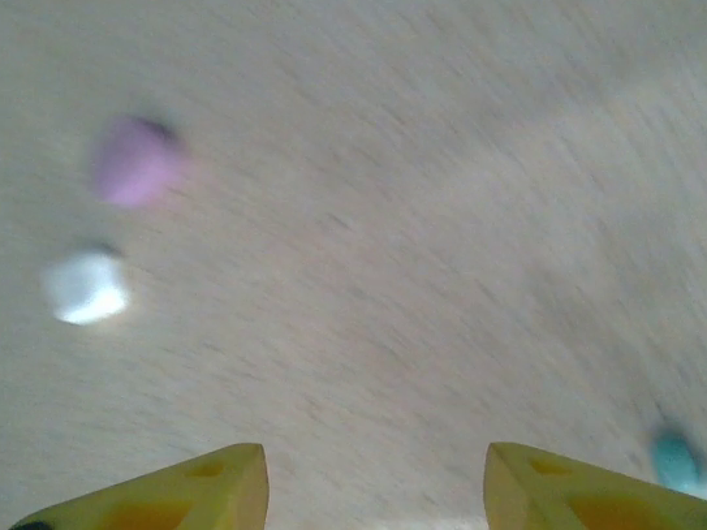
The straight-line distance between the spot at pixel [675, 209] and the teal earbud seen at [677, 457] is 9 cm.
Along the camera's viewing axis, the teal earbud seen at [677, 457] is 19 cm out.
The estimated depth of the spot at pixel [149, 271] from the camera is 33 cm.
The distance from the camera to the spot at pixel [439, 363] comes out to 24 cm.
